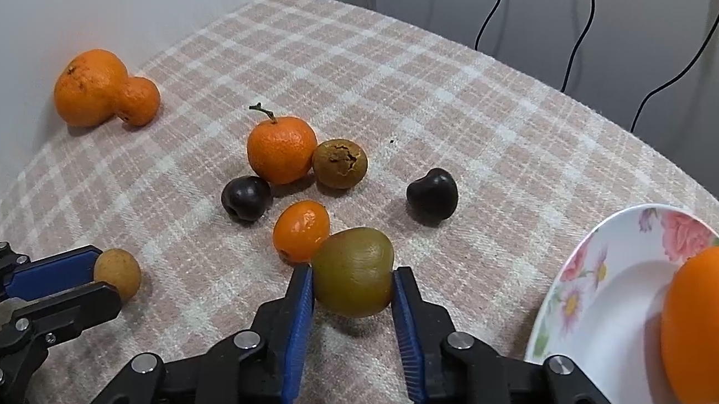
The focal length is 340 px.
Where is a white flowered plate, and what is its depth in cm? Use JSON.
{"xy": [599, 313], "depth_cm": 11.1}
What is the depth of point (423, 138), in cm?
19.3
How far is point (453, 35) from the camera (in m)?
0.448
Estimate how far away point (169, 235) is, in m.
0.164
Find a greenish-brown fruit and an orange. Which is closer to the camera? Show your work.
Greenish-brown fruit: pixel (353, 263), depth ~ 11.1 cm
Orange: pixel (301, 231), depth ~ 14.3 cm
Comparison: 11.1 < 14.3
Closer to the camera: greenish-brown fruit
